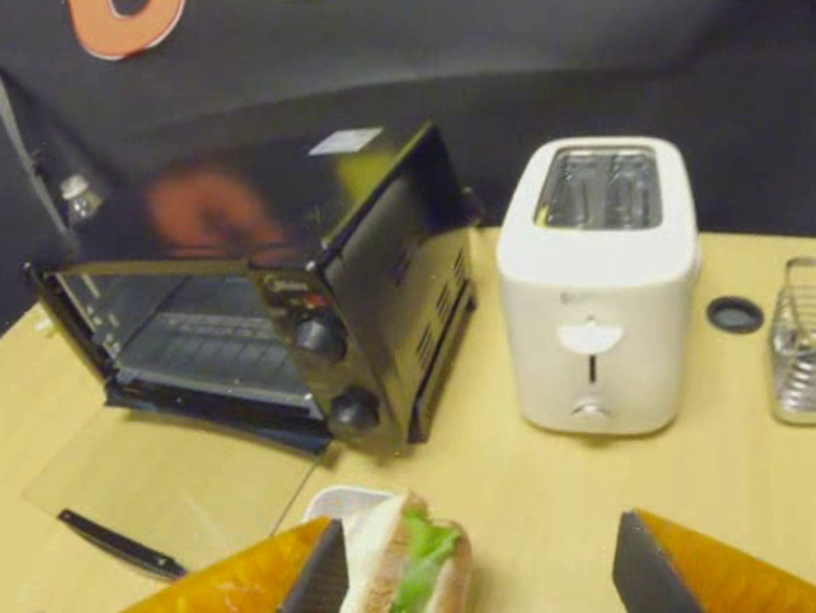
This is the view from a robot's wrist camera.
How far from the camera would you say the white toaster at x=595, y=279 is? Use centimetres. 31.8 cm
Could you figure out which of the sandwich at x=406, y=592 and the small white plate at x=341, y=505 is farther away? the small white plate
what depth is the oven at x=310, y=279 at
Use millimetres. 307 mm
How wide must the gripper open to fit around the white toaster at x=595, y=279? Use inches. 4.7 in
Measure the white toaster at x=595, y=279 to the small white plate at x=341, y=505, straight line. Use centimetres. 23.2 cm
